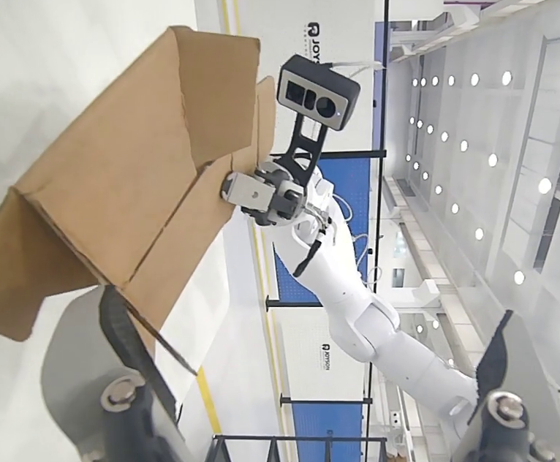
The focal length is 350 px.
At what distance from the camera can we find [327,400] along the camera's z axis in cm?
376.9

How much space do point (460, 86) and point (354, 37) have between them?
4039 millimetres

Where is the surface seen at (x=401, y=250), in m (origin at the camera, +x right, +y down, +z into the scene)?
(2.137, 0.319, 6.029)

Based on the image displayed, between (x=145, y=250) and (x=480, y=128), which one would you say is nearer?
(x=145, y=250)

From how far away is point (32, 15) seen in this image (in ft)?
0.944

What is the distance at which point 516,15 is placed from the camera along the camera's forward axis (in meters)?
4.492

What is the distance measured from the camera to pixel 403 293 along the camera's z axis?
18.978 feet

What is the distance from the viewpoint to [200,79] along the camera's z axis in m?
0.169

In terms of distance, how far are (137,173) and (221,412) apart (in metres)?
2.504

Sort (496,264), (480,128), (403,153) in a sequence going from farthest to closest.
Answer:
(403,153) → (480,128) → (496,264)

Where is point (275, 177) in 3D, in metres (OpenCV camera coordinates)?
(-0.003, -0.043, 0.299)

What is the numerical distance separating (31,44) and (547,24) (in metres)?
5.312

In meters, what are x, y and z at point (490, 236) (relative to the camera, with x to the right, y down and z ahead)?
(3.074, 0.040, 4.839)

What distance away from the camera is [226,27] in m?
2.823

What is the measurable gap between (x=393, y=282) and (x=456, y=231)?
142.5cm

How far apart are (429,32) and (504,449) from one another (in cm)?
640.0

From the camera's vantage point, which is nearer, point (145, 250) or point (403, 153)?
point (145, 250)

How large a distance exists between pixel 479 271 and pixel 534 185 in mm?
1624

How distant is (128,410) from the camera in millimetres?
76

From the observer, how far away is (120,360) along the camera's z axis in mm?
90

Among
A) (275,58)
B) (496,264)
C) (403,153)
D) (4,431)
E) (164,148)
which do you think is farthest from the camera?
(403,153)

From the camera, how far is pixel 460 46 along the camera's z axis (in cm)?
583.1

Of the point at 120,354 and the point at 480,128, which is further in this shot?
the point at 480,128
